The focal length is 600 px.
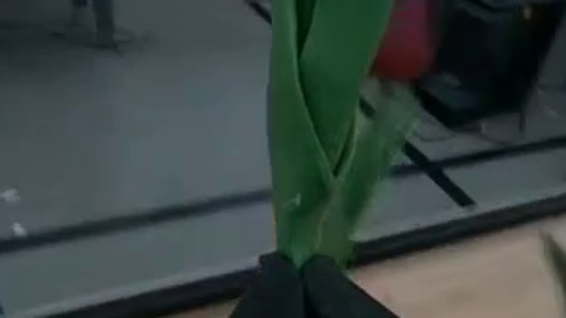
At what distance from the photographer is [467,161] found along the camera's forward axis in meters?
2.365

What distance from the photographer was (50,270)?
1650 millimetres

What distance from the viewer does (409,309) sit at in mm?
547

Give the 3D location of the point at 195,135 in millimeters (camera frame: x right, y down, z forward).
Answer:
(-341, -87, 2300)

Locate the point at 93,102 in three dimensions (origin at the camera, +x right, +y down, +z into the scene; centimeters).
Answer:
(-76.8, -22.7, 238.5)

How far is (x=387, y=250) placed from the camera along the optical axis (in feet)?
1.959

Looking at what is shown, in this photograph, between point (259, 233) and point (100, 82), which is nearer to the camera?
point (259, 233)

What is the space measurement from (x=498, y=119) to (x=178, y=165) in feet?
4.715

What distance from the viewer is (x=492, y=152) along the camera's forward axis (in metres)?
2.446

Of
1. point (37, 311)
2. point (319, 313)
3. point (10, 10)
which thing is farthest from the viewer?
point (10, 10)

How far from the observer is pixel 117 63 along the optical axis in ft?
8.750

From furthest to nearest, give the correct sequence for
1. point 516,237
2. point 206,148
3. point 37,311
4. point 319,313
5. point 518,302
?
point 206,148
point 516,237
point 518,302
point 37,311
point 319,313

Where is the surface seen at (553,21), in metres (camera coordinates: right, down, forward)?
(1.095, -0.556, 2.507)

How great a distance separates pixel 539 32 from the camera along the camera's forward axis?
2.505 meters

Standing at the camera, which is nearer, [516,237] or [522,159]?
[516,237]

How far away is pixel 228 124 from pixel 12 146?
2.674 ft

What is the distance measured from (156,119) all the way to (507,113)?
60.70 inches

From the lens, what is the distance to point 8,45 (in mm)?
2663

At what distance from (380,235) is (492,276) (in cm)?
11.8

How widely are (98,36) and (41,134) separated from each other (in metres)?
0.858

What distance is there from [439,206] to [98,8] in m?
1.815

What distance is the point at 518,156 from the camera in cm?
244.6

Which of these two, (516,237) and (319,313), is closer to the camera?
(319,313)
